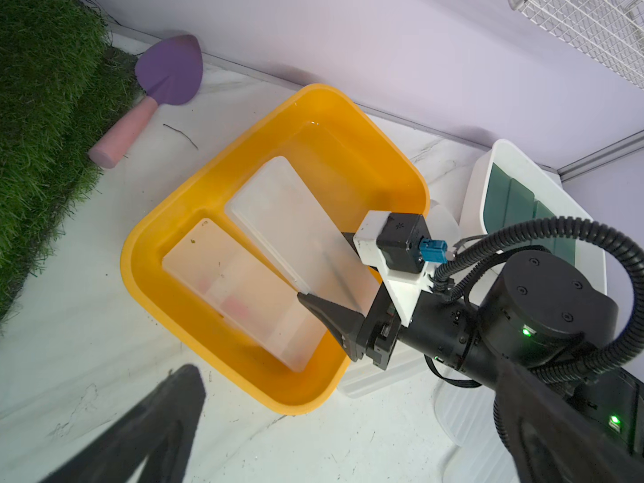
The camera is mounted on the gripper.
Is the blue plug near (431, 247) on the gripper's right or left side? Use a full sentence.
=> With the gripper as reference, the blue plug near (431, 247) sits to the right.
How far does the hand have to reach forward to get level with the blue plug near (431, 247)? Answer in centimeters. A rough figure will do. Use a full sentence.
=> To be level with the blue plug near (431, 247), the gripper must still advance 11 cm.
